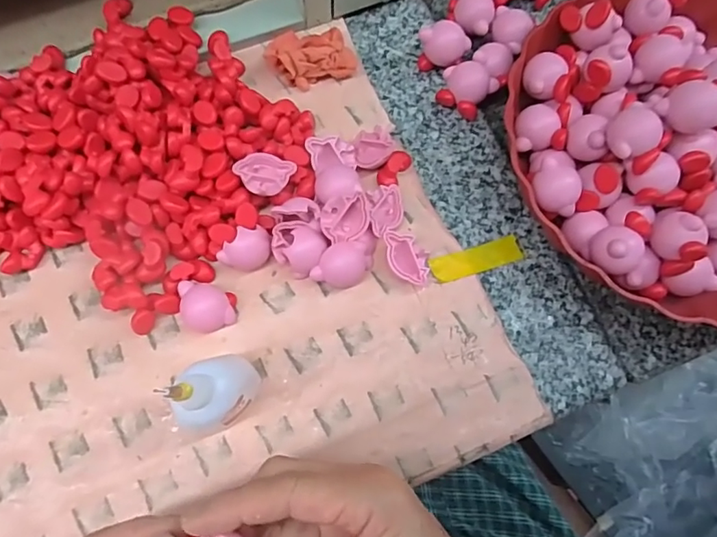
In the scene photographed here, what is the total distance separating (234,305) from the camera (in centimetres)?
32.1

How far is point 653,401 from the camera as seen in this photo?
1004mm

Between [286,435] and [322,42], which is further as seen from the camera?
[322,42]

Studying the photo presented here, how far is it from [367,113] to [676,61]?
0.203 metres

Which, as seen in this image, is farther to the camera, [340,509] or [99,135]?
[99,135]

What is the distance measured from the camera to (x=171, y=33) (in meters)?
0.358

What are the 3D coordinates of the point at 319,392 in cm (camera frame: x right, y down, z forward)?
(-2.3, 7.4, 31.2)

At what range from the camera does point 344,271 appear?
0.318 metres

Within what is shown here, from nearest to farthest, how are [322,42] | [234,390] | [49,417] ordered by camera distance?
[234,390] → [49,417] → [322,42]

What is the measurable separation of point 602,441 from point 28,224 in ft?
3.112

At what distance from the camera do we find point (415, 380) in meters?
0.315

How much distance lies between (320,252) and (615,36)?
0.851 feet

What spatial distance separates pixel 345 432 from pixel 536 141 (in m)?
0.223

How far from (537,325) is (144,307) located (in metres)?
0.241

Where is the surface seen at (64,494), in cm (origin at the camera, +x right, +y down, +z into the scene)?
(-16.4, 12.6, 29.2)

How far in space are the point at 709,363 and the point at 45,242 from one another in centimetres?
117.5

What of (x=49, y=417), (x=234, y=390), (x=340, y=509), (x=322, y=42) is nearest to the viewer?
(x=340, y=509)

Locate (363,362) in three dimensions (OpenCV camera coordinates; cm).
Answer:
(0.3, 5.7, 31.6)

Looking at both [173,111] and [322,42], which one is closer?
[173,111]

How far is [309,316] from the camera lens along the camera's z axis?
323 millimetres

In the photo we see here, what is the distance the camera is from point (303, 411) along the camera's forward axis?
30.9 centimetres

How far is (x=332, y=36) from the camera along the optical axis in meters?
0.373

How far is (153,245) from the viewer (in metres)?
0.308
